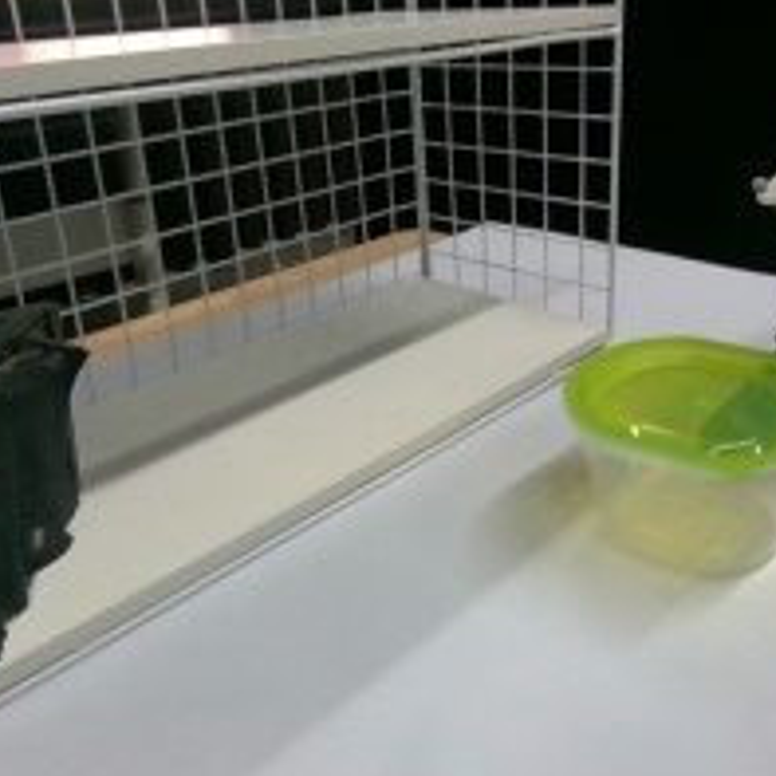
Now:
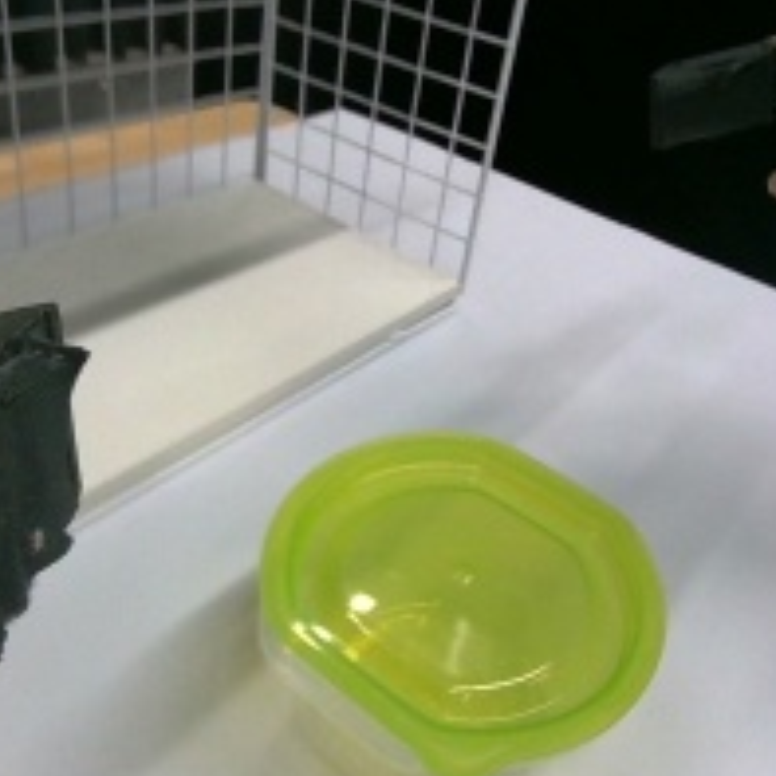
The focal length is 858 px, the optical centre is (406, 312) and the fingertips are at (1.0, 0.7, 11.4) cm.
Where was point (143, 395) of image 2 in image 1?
[346, 432]
